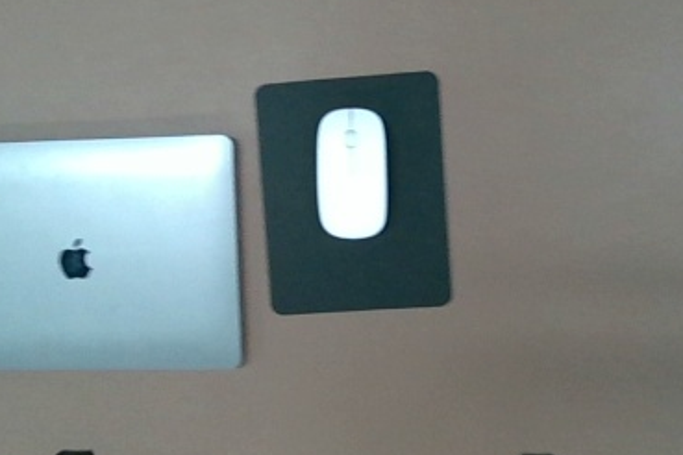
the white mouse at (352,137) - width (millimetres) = 60
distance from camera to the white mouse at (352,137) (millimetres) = 622
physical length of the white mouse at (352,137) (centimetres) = 11.4
